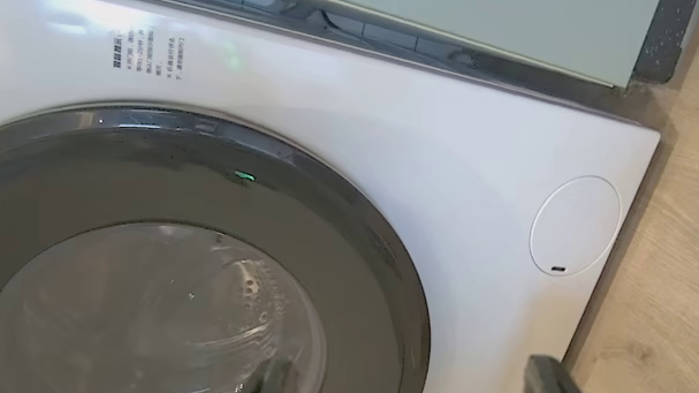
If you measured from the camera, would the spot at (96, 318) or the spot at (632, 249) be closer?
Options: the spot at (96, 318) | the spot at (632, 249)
the spot at (96, 318)

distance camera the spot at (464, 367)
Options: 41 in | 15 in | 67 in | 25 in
25 in

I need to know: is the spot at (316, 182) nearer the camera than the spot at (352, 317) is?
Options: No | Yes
Yes

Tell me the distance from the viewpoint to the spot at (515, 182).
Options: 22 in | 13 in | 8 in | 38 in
22 in

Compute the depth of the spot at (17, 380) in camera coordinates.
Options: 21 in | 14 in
21 in

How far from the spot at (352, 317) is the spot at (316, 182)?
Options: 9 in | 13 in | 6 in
6 in

